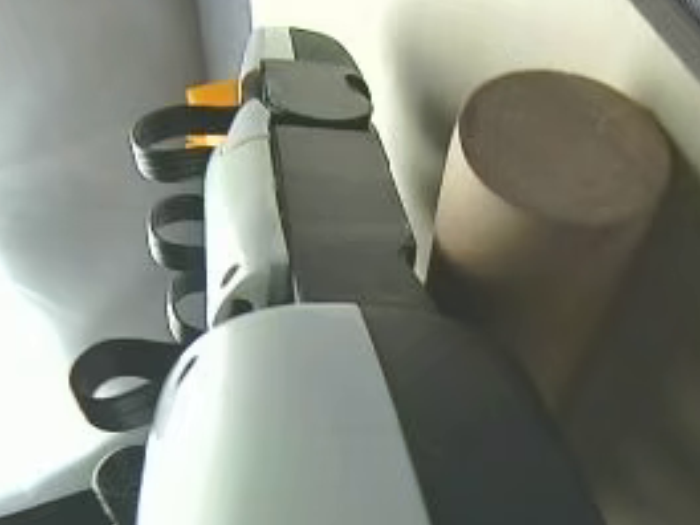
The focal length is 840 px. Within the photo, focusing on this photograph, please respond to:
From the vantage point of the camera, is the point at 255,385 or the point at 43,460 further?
the point at 43,460

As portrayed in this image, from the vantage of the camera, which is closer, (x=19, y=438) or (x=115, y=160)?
(x=115, y=160)

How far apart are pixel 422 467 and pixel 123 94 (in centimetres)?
32.2

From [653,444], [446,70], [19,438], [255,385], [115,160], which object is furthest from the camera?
[19,438]

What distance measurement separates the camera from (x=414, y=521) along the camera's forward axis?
61 mm

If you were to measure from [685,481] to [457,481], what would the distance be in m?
0.07

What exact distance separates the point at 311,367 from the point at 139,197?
337mm

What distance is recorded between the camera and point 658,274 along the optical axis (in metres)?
0.11

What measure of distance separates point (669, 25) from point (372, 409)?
64 millimetres

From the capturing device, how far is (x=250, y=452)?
2.69 inches

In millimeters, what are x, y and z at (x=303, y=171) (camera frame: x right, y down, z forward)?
(-6, -12, 118)

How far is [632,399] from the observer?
0.12 metres

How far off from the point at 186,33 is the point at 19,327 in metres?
0.17

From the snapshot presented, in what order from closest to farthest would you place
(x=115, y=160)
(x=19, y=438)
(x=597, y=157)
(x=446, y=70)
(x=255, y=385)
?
(x=255, y=385)
(x=597, y=157)
(x=446, y=70)
(x=115, y=160)
(x=19, y=438)

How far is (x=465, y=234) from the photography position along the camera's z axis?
0.10 metres

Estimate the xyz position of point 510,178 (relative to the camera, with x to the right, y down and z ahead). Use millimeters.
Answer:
(18, -9, 95)

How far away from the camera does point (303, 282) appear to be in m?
0.10

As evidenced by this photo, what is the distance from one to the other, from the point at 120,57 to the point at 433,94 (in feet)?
0.72

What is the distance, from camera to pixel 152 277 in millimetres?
433

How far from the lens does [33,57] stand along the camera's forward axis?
0.34 m

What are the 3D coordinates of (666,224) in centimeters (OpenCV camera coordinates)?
(4.1, -0.6, 10.8)

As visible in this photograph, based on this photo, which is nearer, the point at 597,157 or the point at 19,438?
the point at 597,157

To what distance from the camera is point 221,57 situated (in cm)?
33.0
